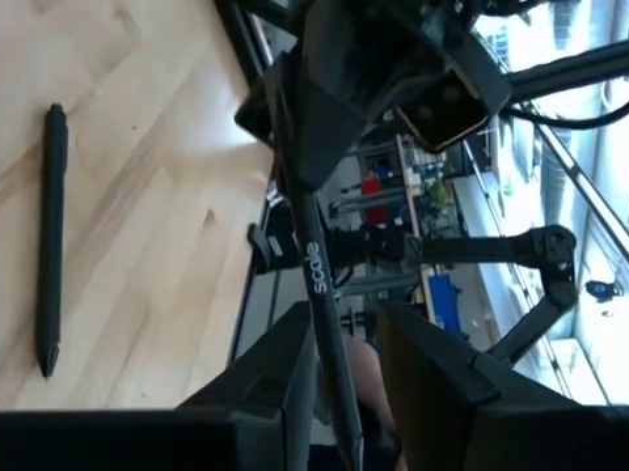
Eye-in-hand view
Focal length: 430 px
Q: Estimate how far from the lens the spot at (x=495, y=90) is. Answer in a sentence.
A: That's 22.0 centimeters.
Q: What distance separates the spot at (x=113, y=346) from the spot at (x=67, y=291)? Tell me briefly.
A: Close to 4.3 centimeters.
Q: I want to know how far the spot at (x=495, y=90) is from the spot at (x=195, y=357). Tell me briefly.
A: Somewhere around 26.5 centimeters.
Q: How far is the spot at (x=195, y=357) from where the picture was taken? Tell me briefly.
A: 31.5 centimeters or so.
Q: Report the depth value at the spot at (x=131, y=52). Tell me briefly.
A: Somewhere near 30.8 centimeters.
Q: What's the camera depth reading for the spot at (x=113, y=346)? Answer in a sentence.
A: Its depth is about 23.5 centimeters.
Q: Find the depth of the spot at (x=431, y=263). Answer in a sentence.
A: I'd say 74.2 centimeters.
